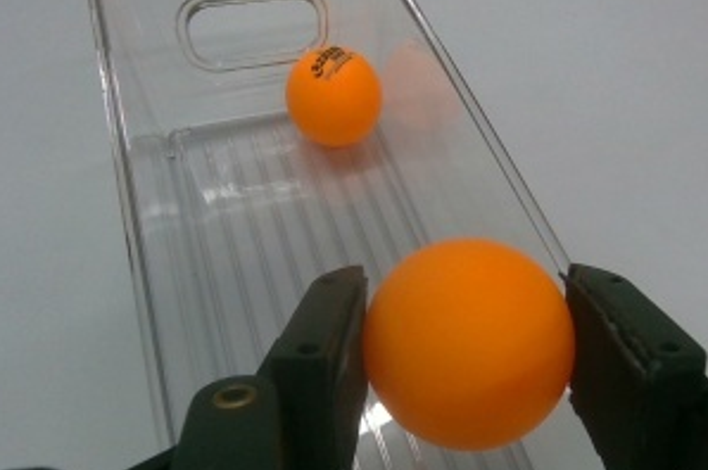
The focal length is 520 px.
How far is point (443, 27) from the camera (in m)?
0.284
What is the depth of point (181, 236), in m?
0.201
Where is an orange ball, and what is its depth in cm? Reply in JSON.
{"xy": [333, 86], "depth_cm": 19.9}
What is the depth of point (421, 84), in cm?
26.0
